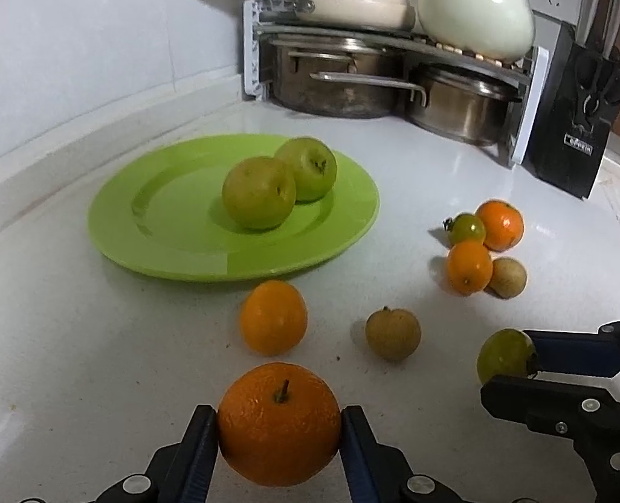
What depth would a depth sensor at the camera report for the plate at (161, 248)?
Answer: Roughly 21.9 cm.
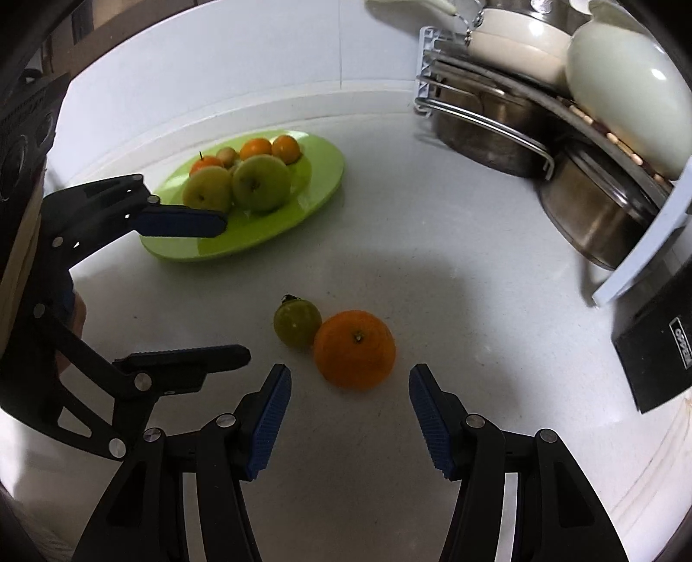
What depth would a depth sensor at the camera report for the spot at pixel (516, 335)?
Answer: Roughly 15.6 cm.
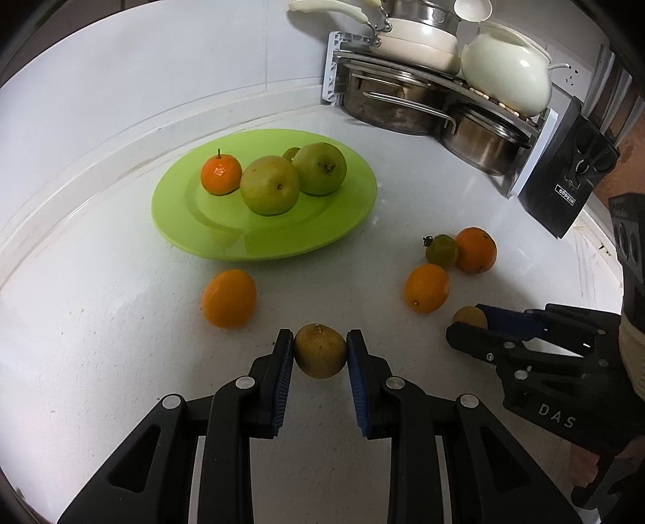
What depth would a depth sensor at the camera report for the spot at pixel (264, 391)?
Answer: Roughly 7.7 cm.
